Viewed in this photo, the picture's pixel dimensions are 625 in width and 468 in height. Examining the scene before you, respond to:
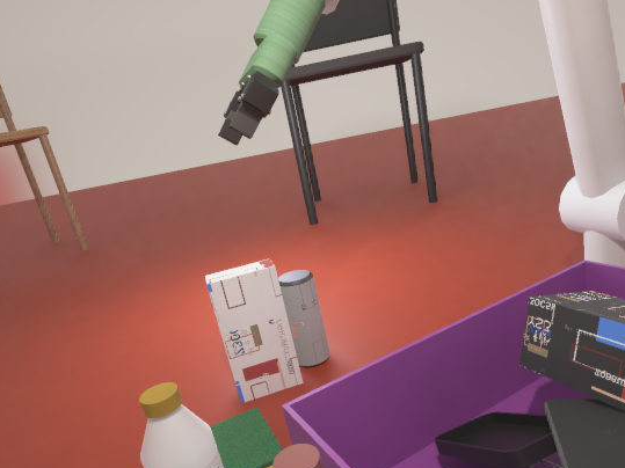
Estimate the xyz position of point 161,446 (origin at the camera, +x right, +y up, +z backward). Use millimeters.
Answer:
(-117, -165, -373)

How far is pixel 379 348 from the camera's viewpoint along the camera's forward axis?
2.319 feet

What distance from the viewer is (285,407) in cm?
40.0

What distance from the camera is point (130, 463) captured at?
22.16 inches

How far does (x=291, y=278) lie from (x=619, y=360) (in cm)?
41.5

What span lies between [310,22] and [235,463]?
44.3cm

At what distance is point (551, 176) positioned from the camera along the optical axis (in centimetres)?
153.9

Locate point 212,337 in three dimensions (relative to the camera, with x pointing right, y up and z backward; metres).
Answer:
(-0.177, -0.186, -0.867)

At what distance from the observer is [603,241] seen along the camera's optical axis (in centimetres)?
65.4

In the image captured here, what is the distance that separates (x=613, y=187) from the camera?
0.62m

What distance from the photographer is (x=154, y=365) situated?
0.81 meters

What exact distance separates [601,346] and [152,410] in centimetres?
34.7

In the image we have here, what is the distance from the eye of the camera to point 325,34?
5.852 ft
